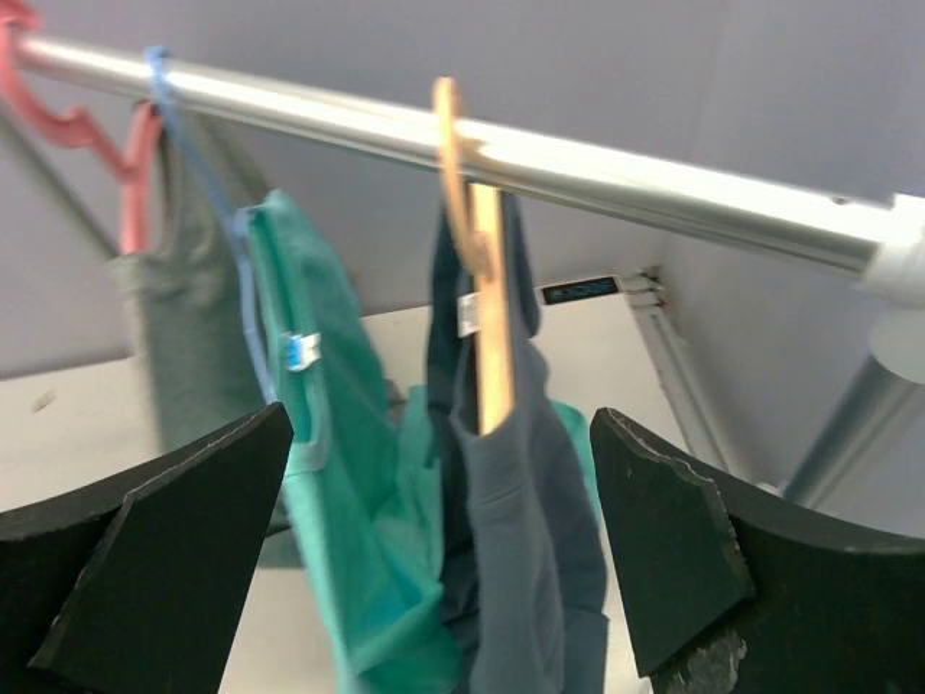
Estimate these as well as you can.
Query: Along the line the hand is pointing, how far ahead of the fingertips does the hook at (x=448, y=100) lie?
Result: Around 9.5 cm
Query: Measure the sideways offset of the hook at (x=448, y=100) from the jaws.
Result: 0.1 cm to the right
